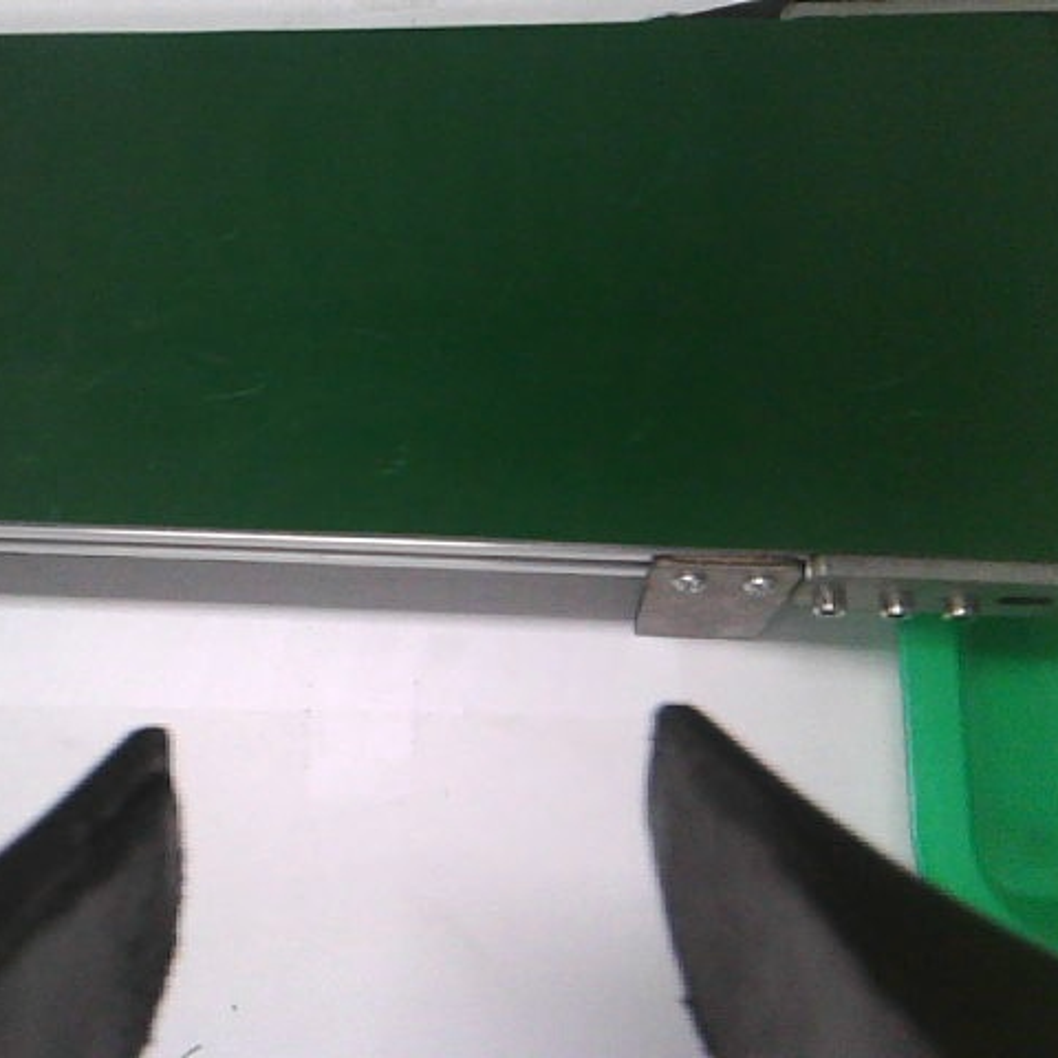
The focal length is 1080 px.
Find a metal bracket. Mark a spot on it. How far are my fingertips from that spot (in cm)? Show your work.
Where the fingertips would meet: pixel (431, 801), depth ≈ 11.7 cm
Metal bracket: pixel (697, 596), depth ≈ 27.4 cm
Ahead = object depth − fingertip depth = 27.4 − 11.7 = 15.7 cm
Right of the fingertips ≈ 7.1 cm
Down from the fingertips ≈ -0.9 cm
Distance = √(ahead² + right² + down²) = √(15.7² + 7.1² + (-0.9)²) = 17.3 cm
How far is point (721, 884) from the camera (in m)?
0.12
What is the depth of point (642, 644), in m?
0.32
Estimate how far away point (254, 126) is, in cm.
30.5
